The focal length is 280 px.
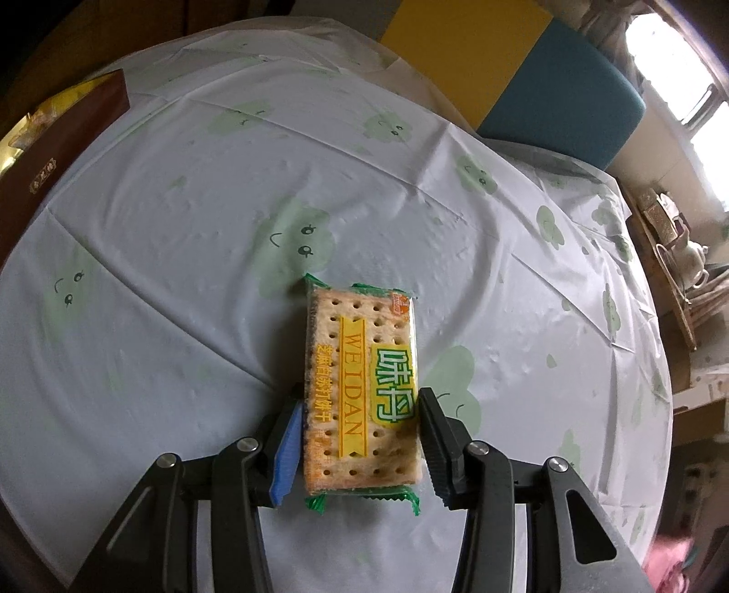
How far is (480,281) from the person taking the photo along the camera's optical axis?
17.5cm

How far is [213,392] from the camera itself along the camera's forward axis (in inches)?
4.22

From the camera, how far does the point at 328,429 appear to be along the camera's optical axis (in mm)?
100

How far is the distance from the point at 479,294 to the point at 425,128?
0.192m

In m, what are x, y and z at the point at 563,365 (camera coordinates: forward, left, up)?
(0.174, -0.156, -0.036)

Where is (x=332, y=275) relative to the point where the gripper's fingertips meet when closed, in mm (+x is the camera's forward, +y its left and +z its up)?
(16, 16, 59)

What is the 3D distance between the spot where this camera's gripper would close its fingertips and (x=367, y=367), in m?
0.024

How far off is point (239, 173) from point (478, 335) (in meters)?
0.183

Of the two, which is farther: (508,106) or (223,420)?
(508,106)

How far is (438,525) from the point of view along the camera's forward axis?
0.110m

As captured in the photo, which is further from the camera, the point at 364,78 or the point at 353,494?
the point at 364,78

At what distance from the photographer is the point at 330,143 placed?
0.609ft

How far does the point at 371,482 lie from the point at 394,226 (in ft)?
0.473

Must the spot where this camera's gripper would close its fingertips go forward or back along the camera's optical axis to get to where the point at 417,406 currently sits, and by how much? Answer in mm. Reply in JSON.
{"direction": "back", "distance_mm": 20}

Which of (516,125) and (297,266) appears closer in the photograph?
(297,266)

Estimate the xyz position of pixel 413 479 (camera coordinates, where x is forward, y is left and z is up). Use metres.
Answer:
(0.097, -0.021, -0.064)

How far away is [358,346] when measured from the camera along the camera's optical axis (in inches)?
4.53

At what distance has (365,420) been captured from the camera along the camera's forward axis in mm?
103

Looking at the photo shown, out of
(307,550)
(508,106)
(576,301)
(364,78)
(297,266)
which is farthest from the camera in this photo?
(508,106)

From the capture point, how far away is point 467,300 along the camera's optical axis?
0.166 meters

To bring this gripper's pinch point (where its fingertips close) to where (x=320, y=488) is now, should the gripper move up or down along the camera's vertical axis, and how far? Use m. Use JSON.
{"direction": "down", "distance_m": 0.028}

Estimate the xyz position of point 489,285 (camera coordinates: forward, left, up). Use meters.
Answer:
(0.176, -0.087, 0.022)

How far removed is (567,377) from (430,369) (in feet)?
0.417

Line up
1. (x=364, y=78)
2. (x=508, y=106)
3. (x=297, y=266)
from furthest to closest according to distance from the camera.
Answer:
(x=508, y=106), (x=364, y=78), (x=297, y=266)

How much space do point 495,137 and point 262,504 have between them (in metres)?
0.870

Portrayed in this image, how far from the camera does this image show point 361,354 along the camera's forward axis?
0.374 ft

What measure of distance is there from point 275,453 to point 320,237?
0.116m
